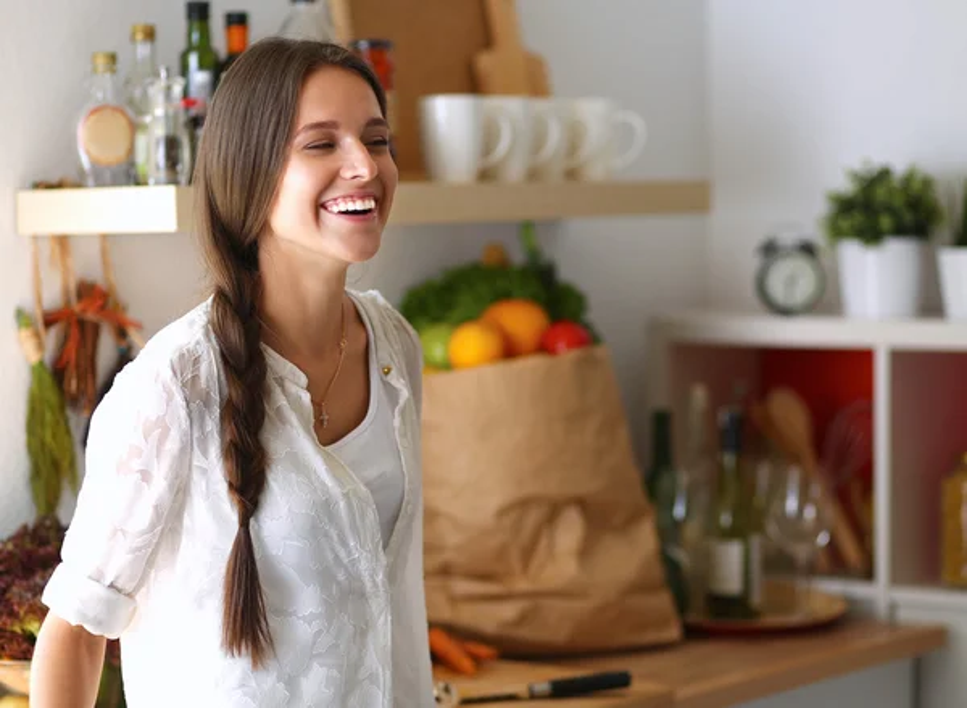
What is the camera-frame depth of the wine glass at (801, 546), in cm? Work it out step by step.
Edges: (796, 463), (796, 612)
True span parallel to the image plane ≈ 22.3 cm
Apparent span = 612 - 463 = 149 px
Focal length ≈ 1660 px
Depth = focal length × true span / apparent span = 1660 × 22.3 / 149 = 248.4 cm
